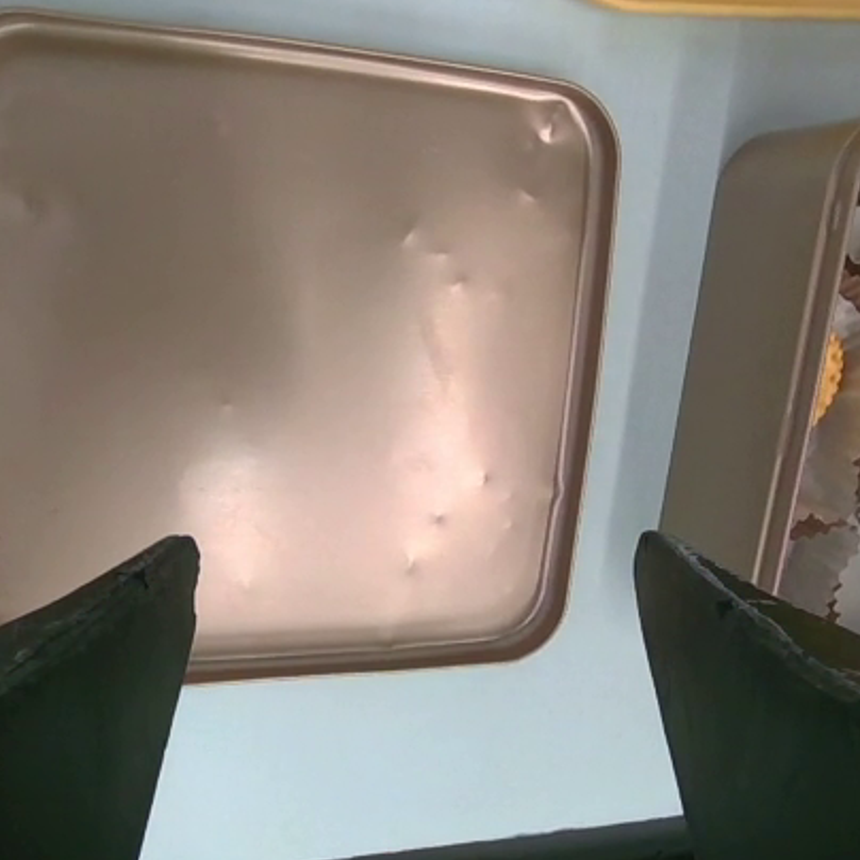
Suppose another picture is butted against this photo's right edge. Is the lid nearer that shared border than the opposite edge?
no
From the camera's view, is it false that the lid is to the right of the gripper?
yes
